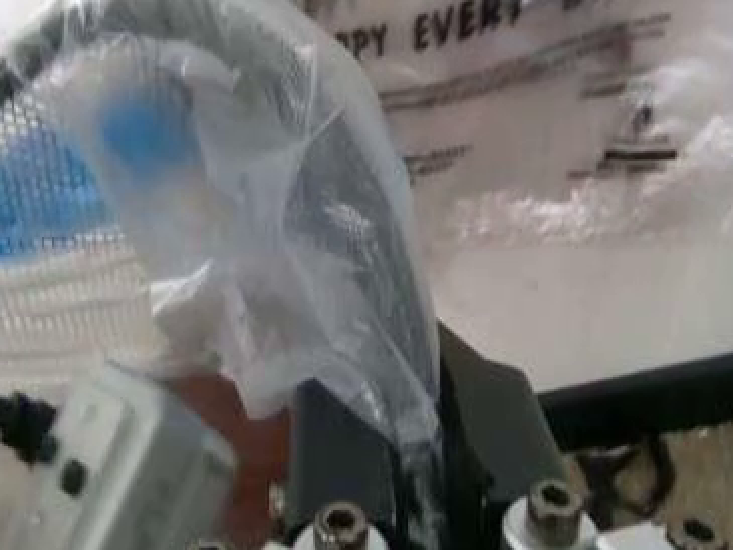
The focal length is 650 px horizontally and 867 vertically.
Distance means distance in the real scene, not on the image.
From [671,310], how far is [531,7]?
0.727ft

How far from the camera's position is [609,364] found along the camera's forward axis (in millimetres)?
505

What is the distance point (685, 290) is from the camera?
1.533ft

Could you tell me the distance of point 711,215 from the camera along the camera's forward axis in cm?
33.9

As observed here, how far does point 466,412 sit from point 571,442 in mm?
459

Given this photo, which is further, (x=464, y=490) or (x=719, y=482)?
(x=719, y=482)

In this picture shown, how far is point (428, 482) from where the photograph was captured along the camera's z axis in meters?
0.10

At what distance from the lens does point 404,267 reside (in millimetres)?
109

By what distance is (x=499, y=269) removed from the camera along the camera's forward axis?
0.48 metres

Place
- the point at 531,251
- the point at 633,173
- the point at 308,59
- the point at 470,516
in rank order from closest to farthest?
the point at 470,516 → the point at 308,59 → the point at 633,173 → the point at 531,251

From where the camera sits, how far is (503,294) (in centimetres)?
48.6

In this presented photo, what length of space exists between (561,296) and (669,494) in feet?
0.45

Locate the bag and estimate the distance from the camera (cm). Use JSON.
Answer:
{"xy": [268, 131], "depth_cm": 12.2}

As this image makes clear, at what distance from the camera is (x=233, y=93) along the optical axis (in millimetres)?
126

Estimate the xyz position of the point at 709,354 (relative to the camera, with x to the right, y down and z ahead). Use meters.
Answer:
(0.249, 0.044, 0.488)

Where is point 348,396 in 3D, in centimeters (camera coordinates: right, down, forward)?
(-0.3, 1.5, 10.7)

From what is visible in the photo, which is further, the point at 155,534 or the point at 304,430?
the point at 155,534
